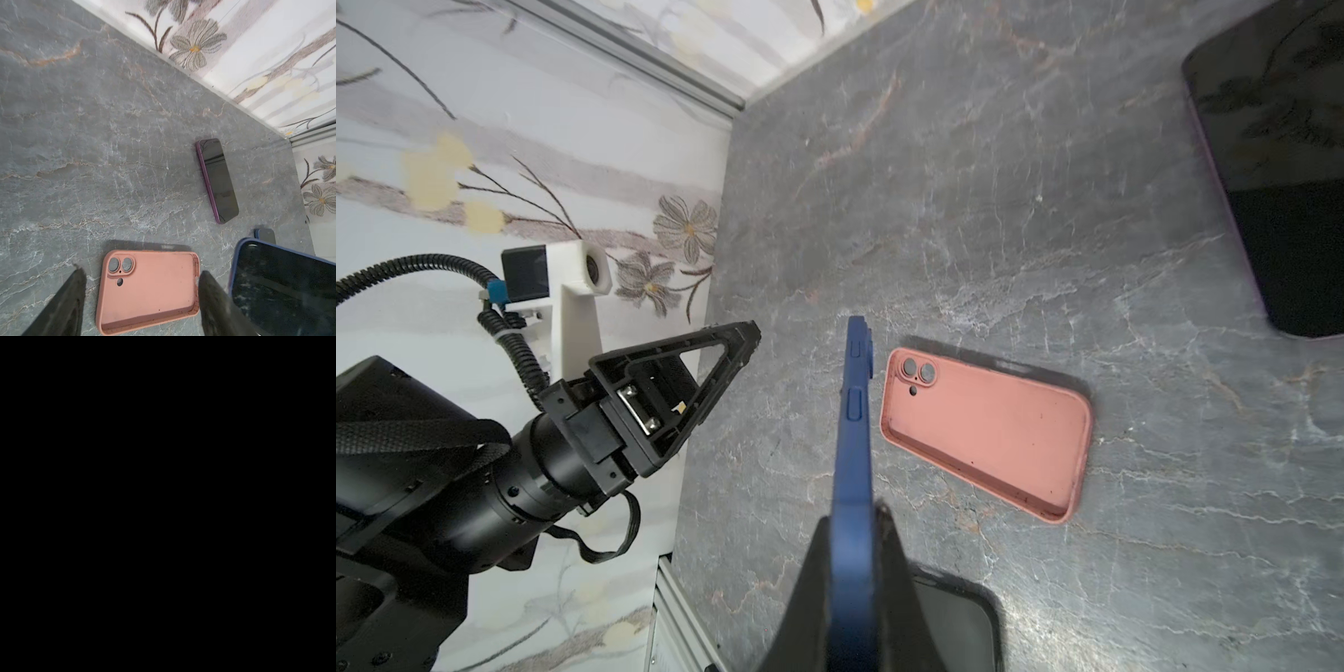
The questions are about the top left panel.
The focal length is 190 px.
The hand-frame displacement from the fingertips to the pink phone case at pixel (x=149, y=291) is one centimetre right, fourteen centimetres down and eight centimetres forward.
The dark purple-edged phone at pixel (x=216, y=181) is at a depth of thirty-five centimetres.
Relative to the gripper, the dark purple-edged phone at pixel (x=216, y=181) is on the right.
